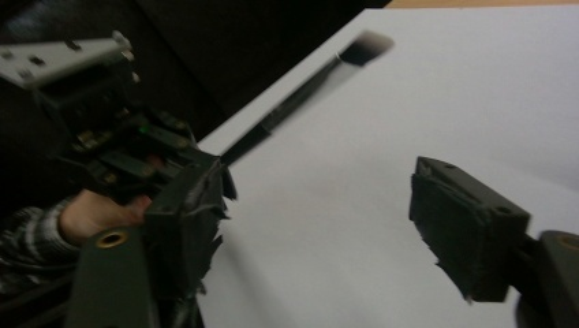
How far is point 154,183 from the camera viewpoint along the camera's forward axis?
167 mm

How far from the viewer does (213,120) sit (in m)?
1.29

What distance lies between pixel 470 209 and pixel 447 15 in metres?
0.45

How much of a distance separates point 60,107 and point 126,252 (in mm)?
164

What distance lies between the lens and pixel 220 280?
0.982 feet

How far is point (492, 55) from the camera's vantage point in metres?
0.32

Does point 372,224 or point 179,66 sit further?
point 179,66

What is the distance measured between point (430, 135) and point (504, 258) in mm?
243

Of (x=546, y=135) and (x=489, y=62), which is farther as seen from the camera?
(x=489, y=62)

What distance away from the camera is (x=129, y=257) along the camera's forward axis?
6.0 cm

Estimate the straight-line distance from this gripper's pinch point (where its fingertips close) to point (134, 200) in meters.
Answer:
0.12

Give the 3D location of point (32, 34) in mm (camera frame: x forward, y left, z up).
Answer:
(891, 775, 388)

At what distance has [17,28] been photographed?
869mm

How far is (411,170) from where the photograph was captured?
0.28m

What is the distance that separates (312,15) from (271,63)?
0.27 meters

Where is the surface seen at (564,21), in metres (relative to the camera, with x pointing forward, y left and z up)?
(0.307, -0.285, 0.147)

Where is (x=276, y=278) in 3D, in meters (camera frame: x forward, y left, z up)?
(0.270, 0.011, -0.104)

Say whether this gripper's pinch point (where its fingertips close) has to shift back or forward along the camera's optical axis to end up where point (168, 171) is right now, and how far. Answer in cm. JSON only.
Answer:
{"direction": "forward", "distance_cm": 5.6}

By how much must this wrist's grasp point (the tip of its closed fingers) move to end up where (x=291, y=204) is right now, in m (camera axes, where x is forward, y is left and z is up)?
(0.210, 0.006, -0.038)

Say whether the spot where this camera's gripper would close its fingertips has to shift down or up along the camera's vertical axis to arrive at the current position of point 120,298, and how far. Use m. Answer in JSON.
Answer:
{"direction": "down", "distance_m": 0.017}

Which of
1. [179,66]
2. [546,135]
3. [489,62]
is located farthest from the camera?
[179,66]

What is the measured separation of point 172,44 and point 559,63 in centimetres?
110.7

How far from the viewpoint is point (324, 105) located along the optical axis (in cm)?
41.8

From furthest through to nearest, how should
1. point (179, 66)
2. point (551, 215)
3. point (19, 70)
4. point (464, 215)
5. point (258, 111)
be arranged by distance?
1. point (179, 66)
2. point (258, 111)
3. point (551, 215)
4. point (19, 70)
5. point (464, 215)

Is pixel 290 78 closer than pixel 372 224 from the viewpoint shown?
No

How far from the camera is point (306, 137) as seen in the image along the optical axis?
0.39 m

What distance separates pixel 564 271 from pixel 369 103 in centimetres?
33.6
